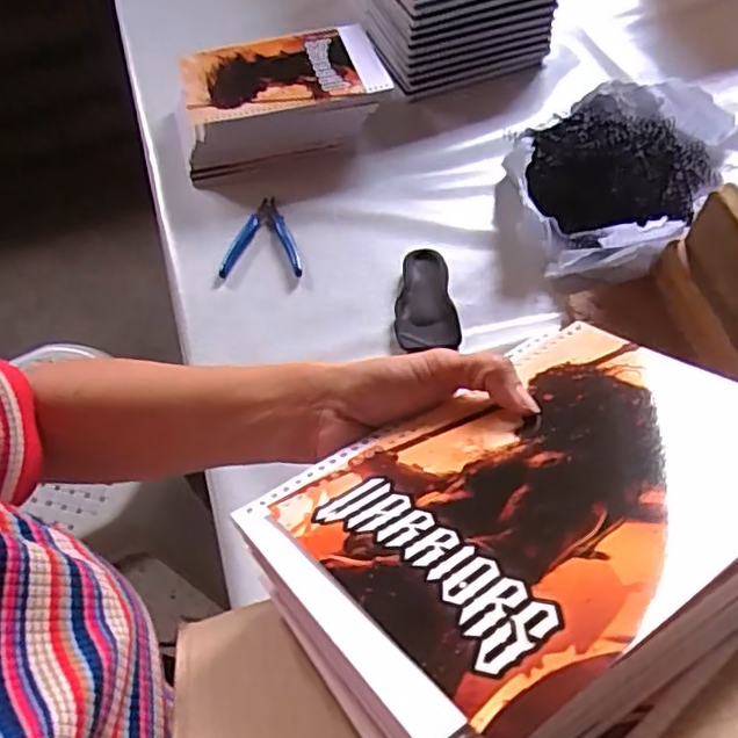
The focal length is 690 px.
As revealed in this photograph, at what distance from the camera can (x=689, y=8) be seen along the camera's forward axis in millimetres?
957

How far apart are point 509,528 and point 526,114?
0.737 metres

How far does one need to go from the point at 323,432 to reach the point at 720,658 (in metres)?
0.189

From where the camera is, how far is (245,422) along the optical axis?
35.7 centimetres

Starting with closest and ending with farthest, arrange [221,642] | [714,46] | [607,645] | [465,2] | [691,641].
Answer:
[607,645], [691,641], [221,642], [465,2], [714,46]

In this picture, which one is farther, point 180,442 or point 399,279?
point 399,279

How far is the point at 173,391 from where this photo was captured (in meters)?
0.371

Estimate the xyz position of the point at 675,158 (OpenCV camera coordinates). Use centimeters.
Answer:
(32.3, -22.2, 72.6)

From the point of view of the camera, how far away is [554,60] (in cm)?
89.0

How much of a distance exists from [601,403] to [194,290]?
491 millimetres

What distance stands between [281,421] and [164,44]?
109.8 cm

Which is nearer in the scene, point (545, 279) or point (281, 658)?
point (281, 658)

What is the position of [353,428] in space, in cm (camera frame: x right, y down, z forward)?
(-0.8, 2.9, 34.0)

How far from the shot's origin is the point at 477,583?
24.5 cm

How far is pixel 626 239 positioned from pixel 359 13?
52.5cm

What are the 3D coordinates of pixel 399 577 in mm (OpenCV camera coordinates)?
(11, 77, 254)

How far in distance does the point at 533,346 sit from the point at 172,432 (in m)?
0.199

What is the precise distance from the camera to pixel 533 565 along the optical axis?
9.74 inches

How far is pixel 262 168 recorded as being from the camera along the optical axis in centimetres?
79.8

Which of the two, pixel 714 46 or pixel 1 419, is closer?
pixel 1 419

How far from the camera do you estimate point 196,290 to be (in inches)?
27.87

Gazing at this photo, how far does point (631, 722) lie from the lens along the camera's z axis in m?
0.233

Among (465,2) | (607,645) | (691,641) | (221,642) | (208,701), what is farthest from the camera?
(465,2)
